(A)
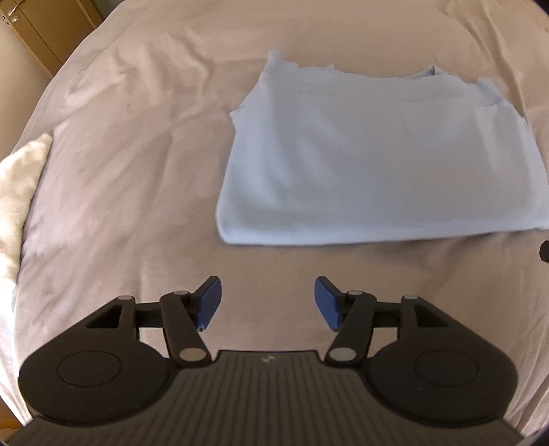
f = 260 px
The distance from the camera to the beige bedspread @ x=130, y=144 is 297 mm.
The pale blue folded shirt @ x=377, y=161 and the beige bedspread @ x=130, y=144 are 308 mm apart.
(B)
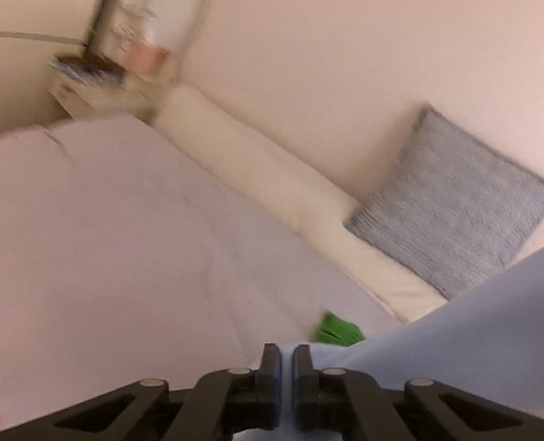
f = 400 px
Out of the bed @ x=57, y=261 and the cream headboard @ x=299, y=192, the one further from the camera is the cream headboard.
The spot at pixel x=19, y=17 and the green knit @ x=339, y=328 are 1539 mm apart.
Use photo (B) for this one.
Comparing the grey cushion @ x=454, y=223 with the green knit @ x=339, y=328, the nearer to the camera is the green knit.
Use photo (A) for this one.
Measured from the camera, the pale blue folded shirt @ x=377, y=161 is 253 mm away.
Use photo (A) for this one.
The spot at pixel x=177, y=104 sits 315 mm from the camera.
